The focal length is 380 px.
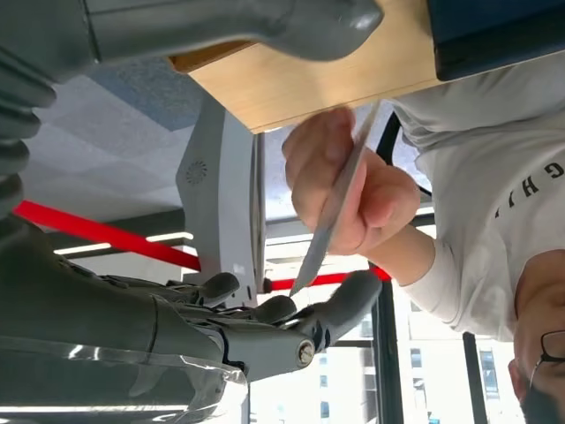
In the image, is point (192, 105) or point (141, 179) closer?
point (192, 105)

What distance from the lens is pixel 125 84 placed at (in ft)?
5.56

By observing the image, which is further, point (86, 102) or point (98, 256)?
point (98, 256)

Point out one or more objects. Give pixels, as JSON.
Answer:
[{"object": "ID card", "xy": [335, 204]}]

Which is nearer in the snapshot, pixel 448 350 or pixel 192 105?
pixel 192 105

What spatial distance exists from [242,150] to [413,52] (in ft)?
3.44

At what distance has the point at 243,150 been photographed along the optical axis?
1459 millimetres

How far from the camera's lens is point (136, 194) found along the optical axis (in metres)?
3.04

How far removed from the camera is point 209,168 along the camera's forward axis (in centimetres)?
130.6

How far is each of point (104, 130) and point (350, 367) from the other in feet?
9.04

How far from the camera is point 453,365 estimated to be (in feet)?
10.21

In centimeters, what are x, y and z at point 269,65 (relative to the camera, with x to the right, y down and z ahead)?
(-1.6, -17.8, 46.5)

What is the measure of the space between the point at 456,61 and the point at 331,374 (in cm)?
352.3

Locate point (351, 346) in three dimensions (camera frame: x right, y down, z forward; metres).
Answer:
(0.626, 1.219, 3.424)

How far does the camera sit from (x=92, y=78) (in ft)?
5.42

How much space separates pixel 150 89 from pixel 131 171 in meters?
1.03

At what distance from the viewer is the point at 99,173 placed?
263.7 centimetres

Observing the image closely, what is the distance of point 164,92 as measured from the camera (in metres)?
1.75
